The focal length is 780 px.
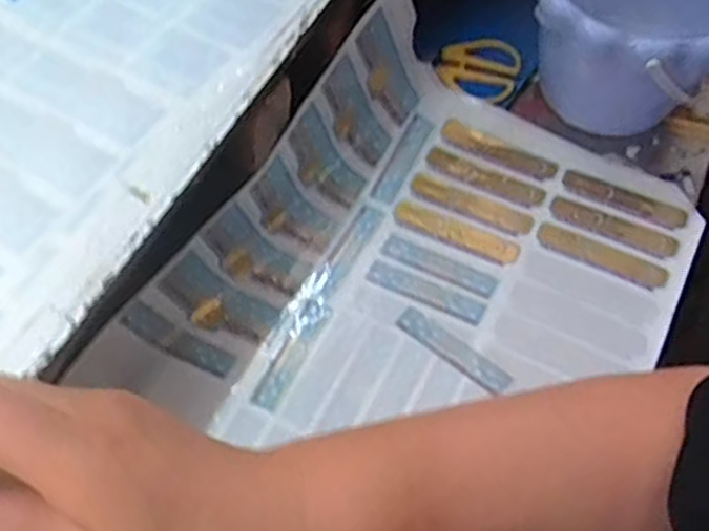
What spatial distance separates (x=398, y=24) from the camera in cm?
56.0

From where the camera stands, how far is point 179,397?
1.620 feet

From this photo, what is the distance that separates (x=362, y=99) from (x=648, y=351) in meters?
0.265

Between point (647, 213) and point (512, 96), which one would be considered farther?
point (512, 96)

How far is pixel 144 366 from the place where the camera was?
0.500 m

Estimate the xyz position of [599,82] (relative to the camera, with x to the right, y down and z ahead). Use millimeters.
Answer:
(173, -129, 561)

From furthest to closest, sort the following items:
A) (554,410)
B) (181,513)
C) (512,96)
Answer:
(512,96), (554,410), (181,513)

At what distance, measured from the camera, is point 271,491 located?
0.949 ft

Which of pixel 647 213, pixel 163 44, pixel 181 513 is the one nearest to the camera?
pixel 181 513

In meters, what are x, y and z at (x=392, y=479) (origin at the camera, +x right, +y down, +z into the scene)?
(0.015, 0.084, 0.304)

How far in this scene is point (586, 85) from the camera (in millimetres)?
575

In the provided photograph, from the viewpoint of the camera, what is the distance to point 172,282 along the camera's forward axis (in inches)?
20.14

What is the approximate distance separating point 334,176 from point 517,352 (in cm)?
18.4

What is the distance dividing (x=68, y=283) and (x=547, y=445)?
0.244 metres

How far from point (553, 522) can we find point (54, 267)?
270 mm

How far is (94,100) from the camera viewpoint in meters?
0.456

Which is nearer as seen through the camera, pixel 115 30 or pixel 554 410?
pixel 554 410

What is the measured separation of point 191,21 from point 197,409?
241 millimetres

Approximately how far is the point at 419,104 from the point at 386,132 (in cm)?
4.0

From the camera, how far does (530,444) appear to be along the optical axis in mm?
325

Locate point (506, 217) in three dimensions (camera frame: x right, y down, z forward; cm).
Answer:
(11.1, -3.4, 57.3)

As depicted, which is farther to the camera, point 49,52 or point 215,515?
point 49,52

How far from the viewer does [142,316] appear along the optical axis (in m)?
0.504
